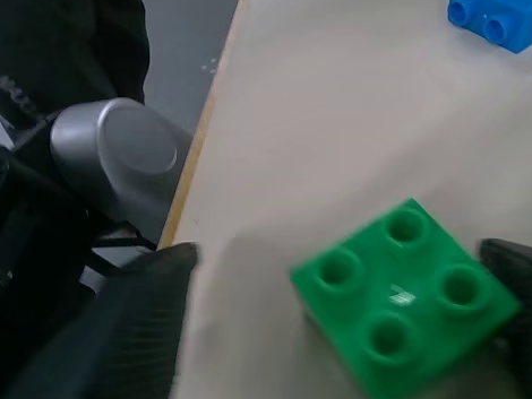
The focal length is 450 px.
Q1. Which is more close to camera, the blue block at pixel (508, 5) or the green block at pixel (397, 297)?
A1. Closer: the green block

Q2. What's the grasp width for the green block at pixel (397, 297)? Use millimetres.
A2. Looks like 30 millimetres.

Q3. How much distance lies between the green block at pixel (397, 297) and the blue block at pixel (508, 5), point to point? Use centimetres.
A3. Looks like 10.8 centimetres.

